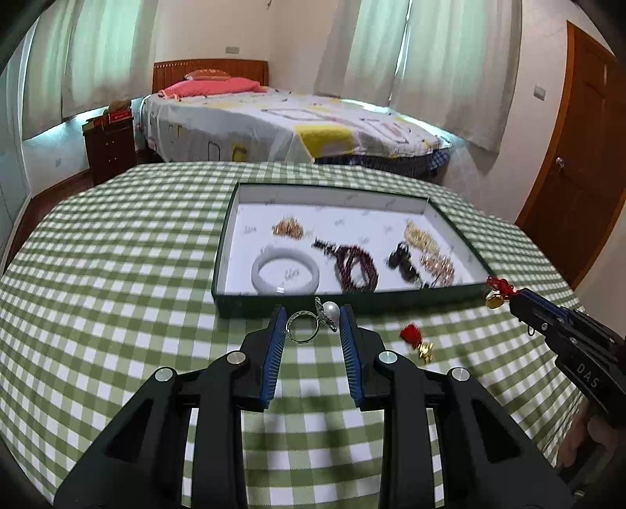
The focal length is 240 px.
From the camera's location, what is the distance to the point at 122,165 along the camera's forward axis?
4.721 feet

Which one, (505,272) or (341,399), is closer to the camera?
(341,399)

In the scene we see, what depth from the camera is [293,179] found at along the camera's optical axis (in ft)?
1.428

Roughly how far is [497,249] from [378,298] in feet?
1.182

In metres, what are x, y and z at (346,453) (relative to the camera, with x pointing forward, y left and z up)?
(0.124, -0.023, -0.141)

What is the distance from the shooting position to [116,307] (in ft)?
0.577

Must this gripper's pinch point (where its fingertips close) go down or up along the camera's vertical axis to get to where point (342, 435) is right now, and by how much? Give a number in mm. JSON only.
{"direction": "down", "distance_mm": 96}

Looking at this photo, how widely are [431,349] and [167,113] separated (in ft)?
5.246

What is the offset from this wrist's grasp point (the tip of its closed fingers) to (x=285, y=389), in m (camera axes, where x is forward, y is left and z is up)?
(0.029, 0.021, -0.068)

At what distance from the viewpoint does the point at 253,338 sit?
0.304ft

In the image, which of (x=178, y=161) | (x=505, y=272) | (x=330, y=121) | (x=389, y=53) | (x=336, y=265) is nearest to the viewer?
(x=336, y=265)

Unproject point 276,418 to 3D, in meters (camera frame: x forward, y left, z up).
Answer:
(0.140, 0.026, -0.118)

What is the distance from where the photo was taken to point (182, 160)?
40.52 inches

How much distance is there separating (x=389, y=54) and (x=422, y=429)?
2.088 meters

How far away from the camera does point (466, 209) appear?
0.499 meters

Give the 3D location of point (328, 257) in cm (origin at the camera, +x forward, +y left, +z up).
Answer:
(28.1, -1.8, -0.6)

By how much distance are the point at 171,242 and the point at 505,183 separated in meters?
1.892

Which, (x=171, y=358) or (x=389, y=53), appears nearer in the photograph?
(x=171, y=358)

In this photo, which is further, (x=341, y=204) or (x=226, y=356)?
(x=341, y=204)

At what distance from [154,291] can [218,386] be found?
0.192 m

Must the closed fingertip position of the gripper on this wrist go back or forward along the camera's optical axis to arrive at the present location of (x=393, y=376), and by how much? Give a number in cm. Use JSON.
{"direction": "back", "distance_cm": 6.2}

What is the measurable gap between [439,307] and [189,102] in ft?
4.863

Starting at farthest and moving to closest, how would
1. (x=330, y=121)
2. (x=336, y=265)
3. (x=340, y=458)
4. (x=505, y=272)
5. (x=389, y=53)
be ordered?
(x=389, y=53), (x=330, y=121), (x=505, y=272), (x=336, y=265), (x=340, y=458)

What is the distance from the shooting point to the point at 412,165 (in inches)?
44.24

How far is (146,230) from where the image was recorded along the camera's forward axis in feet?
0.890

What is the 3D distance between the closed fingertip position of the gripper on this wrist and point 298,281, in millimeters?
116

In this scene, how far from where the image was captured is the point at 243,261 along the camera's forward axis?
25.4 cm
